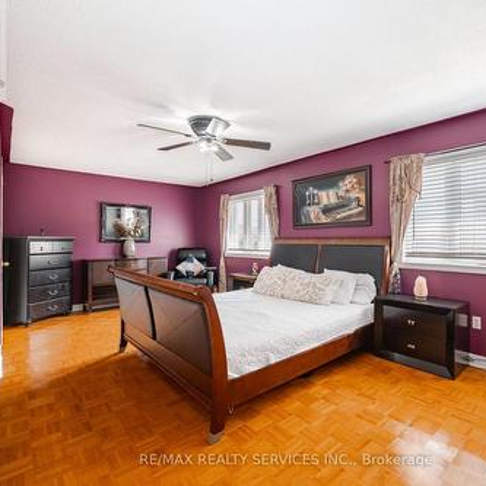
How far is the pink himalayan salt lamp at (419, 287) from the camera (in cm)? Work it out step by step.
Endpoints: (420, 275), (420, 299)
True span ≈ 25.2 cm
Apparent span = 299 - 275 = 24 px
Focal length ≈ 310 px
Depth = focal length · true span / apparent span = 310 · 25.2 / 24 = 325.5 cm
